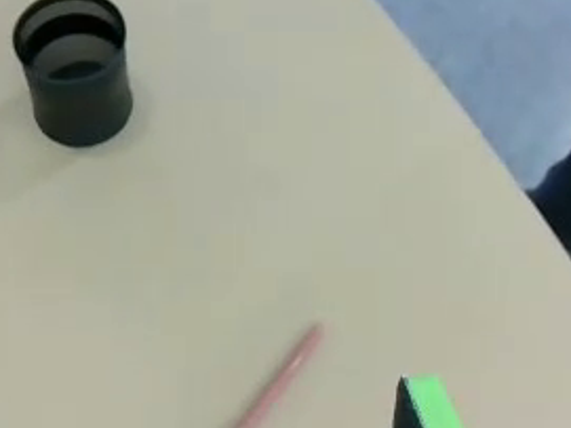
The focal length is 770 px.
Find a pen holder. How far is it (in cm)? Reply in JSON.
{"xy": [72, 30], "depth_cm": 58.2}
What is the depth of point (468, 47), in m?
1.812
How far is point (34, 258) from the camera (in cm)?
57.1
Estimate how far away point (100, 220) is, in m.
0.584
